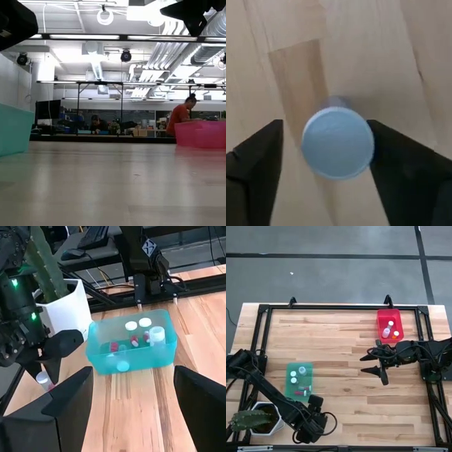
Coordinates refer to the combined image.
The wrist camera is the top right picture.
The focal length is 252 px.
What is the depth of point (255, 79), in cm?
15.6
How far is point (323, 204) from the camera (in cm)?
15.9
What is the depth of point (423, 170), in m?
0.064
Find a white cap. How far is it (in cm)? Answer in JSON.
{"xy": [337, 142], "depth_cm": 8.8}
